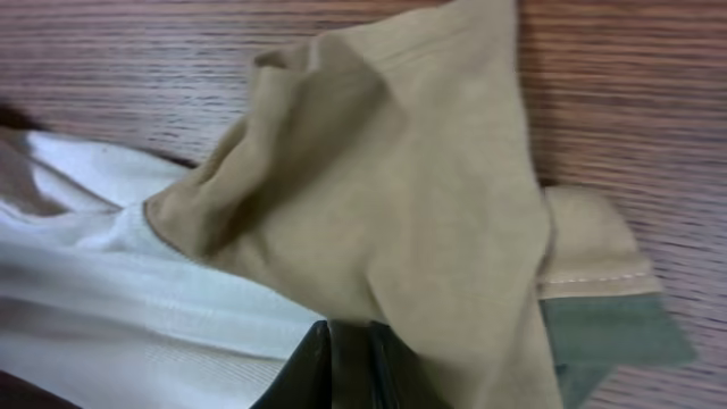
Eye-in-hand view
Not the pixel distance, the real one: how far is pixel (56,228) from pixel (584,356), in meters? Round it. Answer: The distance is about 0.15 meters.
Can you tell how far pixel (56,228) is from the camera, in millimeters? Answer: 113 millimeters or so.
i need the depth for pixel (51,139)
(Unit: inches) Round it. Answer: Approximately 5 inches.
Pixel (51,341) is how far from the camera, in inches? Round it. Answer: Looks like 5 inches.
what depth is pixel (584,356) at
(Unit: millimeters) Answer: That's 90 millimeters.
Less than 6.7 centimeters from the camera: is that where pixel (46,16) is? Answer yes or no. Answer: No.
